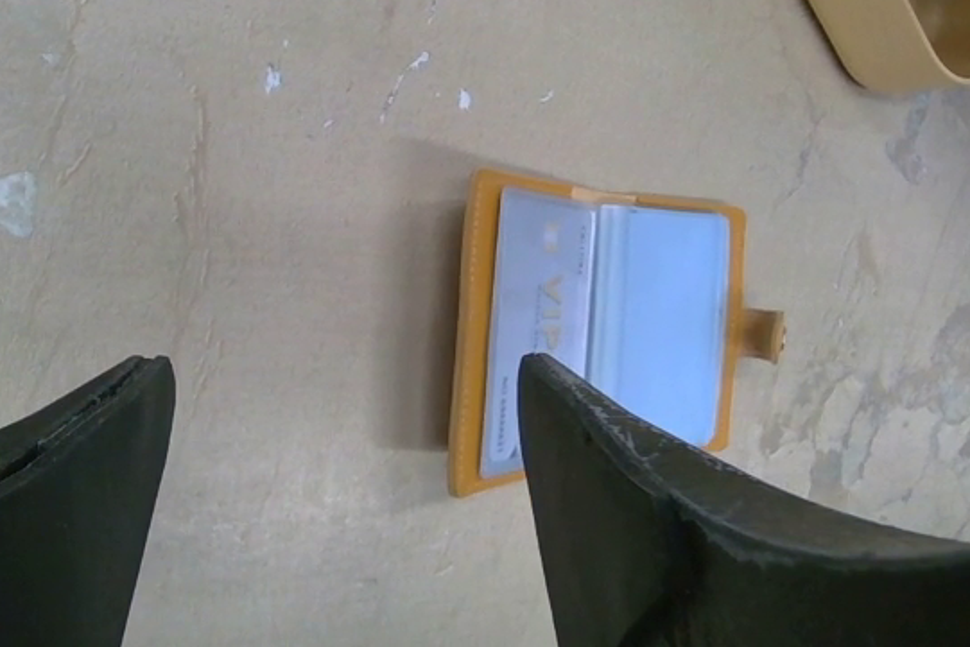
Align with the tan tray at (954, 27): left or right? My answer: right.
What is the depth gap between the gripper fingertips and the tan tray at (954, 27), along the approach direction only? 25.4 centimeters from the fingertips.
